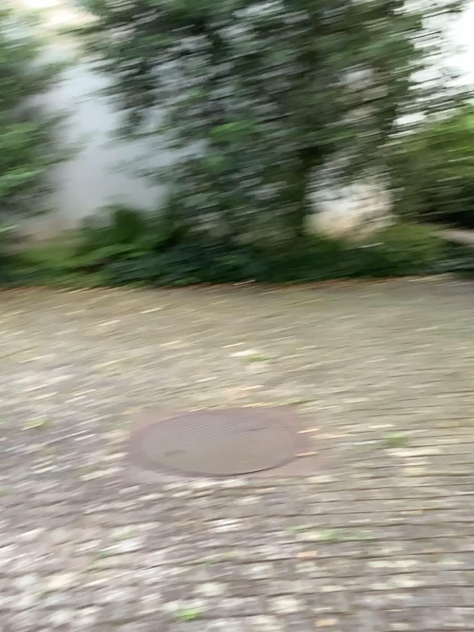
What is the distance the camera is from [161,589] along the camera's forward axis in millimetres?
2508

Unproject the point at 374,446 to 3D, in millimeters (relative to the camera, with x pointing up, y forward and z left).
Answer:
(-609, 3635, -638)

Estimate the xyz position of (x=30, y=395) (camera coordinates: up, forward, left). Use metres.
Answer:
(-0.46, 4.48, 1.20)

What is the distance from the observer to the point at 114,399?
14.4ft

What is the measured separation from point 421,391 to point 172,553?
2.10 meters

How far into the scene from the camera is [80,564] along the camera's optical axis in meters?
2.67

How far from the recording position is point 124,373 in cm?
486

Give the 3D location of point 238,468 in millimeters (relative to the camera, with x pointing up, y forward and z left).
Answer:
(-676, 3429, -8)

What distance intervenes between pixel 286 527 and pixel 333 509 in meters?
0.24

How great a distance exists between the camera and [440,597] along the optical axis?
2429 millimetres

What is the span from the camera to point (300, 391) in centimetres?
444

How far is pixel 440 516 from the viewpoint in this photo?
2935 mm

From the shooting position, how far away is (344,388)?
4.48 metres

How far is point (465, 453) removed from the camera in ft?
11.4
